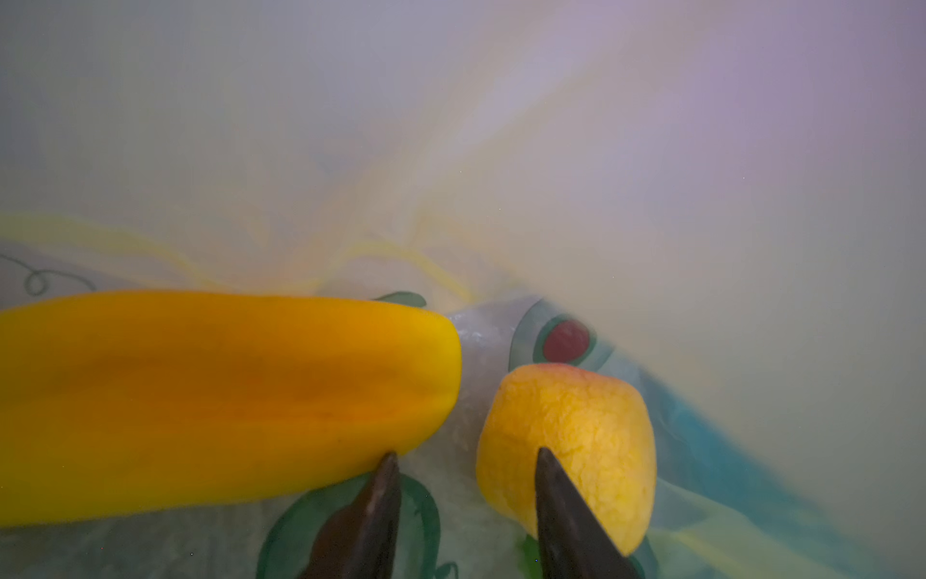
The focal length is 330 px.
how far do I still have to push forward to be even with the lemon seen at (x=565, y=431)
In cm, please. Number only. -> 1.0
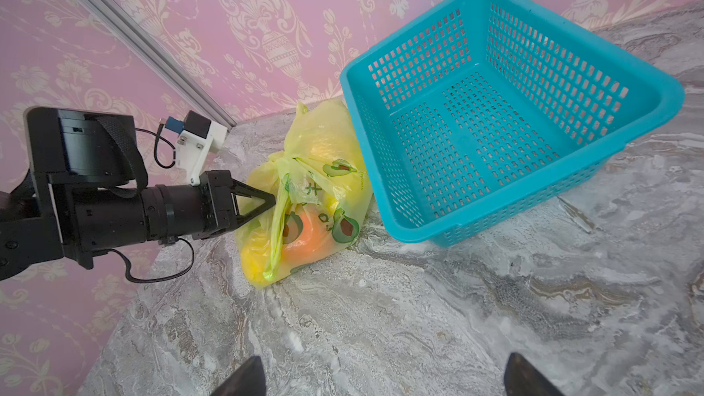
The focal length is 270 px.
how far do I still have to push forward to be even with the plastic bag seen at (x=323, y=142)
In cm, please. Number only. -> 34.3
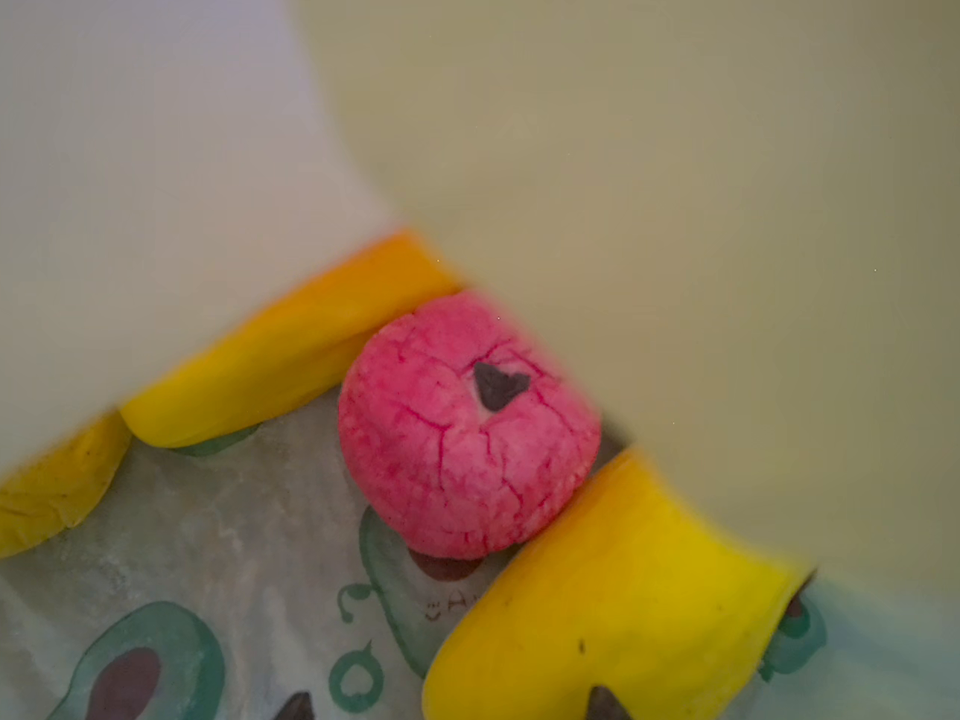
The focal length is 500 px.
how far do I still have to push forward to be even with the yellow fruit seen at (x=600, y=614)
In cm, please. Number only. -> 1.7
